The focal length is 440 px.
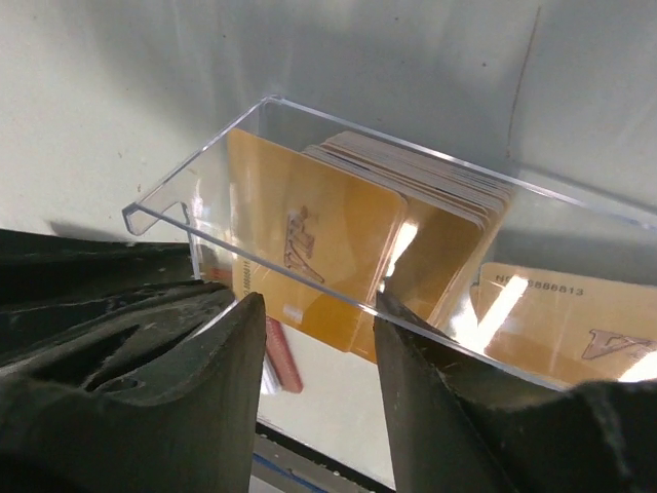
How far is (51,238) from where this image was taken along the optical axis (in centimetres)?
13.6

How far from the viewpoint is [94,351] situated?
0.380 ft

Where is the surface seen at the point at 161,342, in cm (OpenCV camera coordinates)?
(-4.9, 2.8, 12.8)

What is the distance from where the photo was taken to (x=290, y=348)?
24.7 centimetres

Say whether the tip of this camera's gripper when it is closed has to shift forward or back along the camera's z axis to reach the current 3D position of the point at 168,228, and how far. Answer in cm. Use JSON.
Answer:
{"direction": "forward", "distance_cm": 6.7}

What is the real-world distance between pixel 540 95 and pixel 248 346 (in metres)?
0.09

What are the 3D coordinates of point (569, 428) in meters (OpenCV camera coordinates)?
(0.020, 0.015, 0.037)

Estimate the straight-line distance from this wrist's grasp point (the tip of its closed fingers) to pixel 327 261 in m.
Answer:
0.01

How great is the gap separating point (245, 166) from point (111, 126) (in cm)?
8.4

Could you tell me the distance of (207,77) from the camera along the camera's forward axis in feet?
0.47

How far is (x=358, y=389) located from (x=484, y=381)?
0.595 feet

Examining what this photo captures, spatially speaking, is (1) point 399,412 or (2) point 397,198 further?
(2) point 397,198

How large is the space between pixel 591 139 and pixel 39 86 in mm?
206

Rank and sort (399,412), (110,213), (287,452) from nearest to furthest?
(399,412) < (110,213) < (287,452)

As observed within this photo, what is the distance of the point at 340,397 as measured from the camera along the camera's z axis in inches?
10.37

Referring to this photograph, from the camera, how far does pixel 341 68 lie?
12.4 centimetres

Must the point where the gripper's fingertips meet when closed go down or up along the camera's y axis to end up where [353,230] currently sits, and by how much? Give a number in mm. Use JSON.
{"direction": "up", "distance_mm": 23}

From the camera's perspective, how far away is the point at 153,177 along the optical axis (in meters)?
0.19

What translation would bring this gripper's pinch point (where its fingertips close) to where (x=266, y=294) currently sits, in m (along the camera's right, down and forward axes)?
(-0.020, 0.000, 0.012)

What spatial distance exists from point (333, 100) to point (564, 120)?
6.2cm

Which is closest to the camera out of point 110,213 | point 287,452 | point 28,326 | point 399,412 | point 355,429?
point 399,412

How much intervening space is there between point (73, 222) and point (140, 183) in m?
0.09

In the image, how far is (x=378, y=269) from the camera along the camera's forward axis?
0.14 m

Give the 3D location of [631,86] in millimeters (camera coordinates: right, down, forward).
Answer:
(67, -36, 99)

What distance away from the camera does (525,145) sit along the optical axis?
11.7 centimetres

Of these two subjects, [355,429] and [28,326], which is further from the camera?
[355,429]
